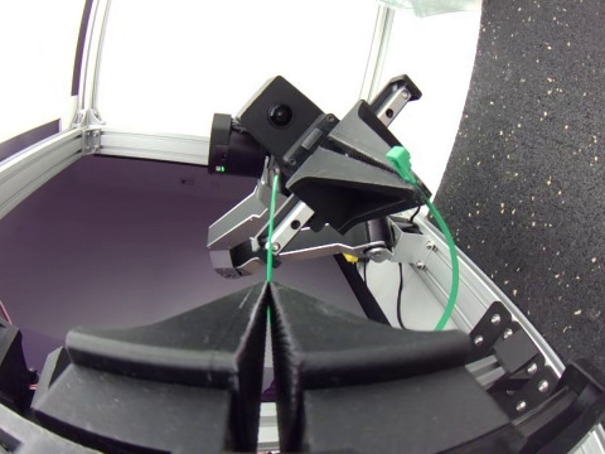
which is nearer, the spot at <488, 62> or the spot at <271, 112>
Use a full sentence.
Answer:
For the spot at <488, 62> versus the spot at <271, 112>, closer to the camera is the spot at <271, 112>.
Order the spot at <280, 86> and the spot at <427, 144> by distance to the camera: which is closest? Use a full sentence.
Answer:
Of the two, the spot at <280, 86> and the spot at <427, 144>, the one nearest the camera is the spot at <280, 86>.
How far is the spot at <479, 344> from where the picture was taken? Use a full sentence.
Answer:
Along the camera's viewing axis, the spot at <479, 344> is 30.7 centimeters out.
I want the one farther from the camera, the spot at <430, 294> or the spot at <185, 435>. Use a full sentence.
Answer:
Looking at the spot at <430, 294> and the spot at <185, 435>, the one further back is the spot at <430, 294>.
